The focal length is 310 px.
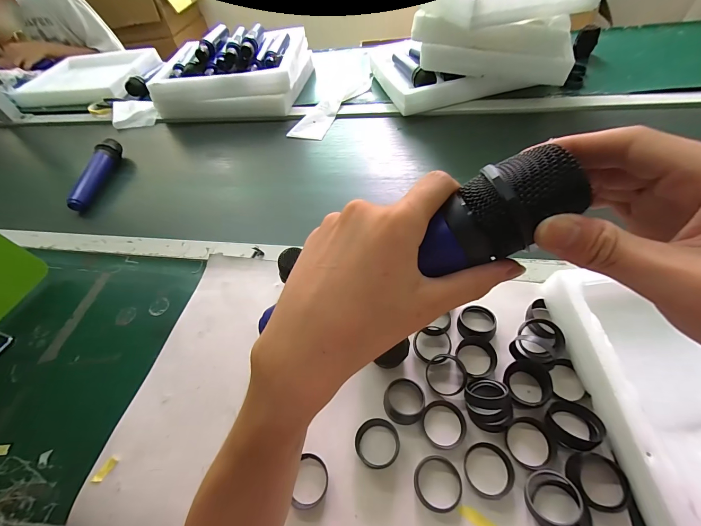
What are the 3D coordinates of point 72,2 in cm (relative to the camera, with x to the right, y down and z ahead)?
(-103.3, -96.6, 115.8)

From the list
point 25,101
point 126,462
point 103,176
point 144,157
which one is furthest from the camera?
point 25,101

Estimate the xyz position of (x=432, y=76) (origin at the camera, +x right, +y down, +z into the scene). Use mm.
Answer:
(180, -409, 685)

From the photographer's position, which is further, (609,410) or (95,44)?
(95,44)

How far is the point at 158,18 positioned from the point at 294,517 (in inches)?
102.67

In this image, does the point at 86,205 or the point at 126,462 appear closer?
the point at 126,462

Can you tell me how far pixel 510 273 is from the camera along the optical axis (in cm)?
16.8

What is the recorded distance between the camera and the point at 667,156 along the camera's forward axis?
0.444 feet

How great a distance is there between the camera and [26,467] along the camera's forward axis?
349 millimetres

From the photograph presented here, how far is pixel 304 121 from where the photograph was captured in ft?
2.42

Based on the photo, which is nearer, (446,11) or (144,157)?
(446,11)

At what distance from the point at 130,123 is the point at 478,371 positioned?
3.223 feet

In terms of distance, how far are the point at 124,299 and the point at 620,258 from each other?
569 millimetres

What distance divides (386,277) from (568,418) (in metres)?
0.31

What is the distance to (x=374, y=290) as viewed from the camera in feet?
0.46

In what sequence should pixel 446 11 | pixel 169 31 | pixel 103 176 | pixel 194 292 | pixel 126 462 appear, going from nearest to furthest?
pixel 126 462 → pixel 194 292 → pixel 446 11 → pixel 103 176 → pixel 169 31

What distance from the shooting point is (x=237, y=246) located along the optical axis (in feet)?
1.69

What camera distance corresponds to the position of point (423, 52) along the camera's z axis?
65.2 centimetres

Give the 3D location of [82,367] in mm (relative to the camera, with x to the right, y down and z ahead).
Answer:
(-357, 139, 415)

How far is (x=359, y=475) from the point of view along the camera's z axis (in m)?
0.30

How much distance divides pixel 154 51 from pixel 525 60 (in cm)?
114.4

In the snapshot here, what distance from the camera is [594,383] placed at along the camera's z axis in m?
0.30

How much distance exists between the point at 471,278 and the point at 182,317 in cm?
41.4
